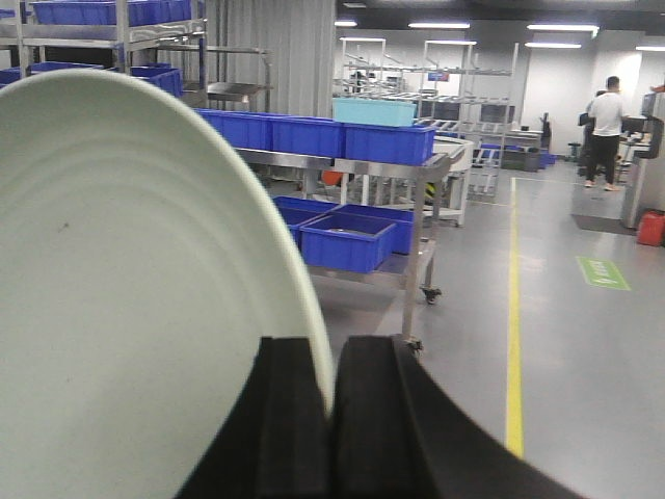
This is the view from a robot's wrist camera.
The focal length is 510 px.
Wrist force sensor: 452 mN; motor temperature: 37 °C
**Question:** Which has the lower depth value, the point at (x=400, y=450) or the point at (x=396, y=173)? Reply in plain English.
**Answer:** In the depth comparison of the point at (x=400, y=450) and the point at (x=396, y=173), the closer one is the point at (x=400, y=450).

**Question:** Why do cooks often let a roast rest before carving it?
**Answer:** Resting helps the meat hold on to its juices when it's cut.

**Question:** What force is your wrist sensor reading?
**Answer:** 452 mN

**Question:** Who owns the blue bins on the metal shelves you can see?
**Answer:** I can't tell who owns the blue bins from a photo.

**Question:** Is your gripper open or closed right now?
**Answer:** It looks closed, with the dark fingers together around the edge of the pale, rounded object.

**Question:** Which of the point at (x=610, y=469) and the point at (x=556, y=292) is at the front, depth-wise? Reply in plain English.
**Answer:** Of the point at (x=556, y=292) and the point at (x=610, y=469), the one nearer the lens is the point at (x=610, y=469).

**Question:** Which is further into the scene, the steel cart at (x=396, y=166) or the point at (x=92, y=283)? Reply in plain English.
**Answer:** Checking the steel cart at (x=396, y=166) against the point at (x=92, y=283), the farther from the camera turns out to be the steel cart at (x=396, y=166).

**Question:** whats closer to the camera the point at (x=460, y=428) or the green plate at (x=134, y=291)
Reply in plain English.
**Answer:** In the comparison between the point at (x=460, y=428) and the green plate at (x=134, y=291), the closer to the camera is the point at (x=460, y=428).

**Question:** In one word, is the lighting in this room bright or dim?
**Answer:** Bright

